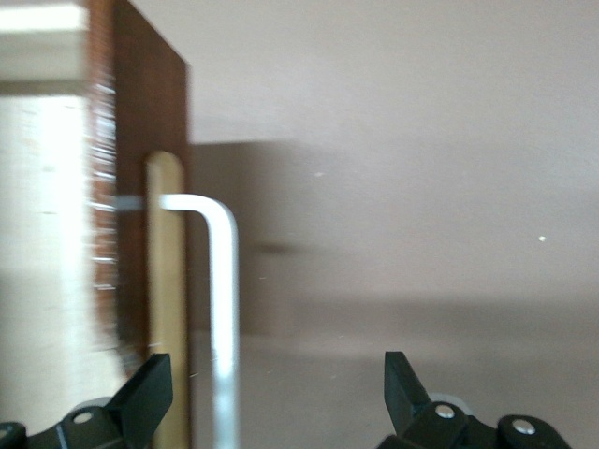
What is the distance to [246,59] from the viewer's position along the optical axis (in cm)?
31.6

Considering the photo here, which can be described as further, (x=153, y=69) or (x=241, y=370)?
(x=241, y=370)

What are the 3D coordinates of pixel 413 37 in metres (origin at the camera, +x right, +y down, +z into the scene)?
(0.091, -0.157, 0.297)

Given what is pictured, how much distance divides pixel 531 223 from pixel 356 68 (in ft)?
0.625

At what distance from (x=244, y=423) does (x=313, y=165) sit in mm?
240

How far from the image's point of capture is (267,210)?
0.318m

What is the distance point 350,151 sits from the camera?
0.306 m

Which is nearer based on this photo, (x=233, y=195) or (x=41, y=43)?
(x=41, y=43)

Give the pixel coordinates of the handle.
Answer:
(225, 298)

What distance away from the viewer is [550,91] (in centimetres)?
28.4

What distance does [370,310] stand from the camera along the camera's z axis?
0.308 metres

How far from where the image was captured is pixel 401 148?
30.1cm

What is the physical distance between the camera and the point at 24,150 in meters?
0.258

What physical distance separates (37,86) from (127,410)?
0.788 ft

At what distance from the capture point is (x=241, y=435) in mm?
328

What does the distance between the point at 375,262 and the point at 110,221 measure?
0.215 meters

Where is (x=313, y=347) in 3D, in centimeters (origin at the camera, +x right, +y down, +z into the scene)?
(0.9, 10.4, 31.6)

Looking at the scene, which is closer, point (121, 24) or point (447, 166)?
point (121, 24)
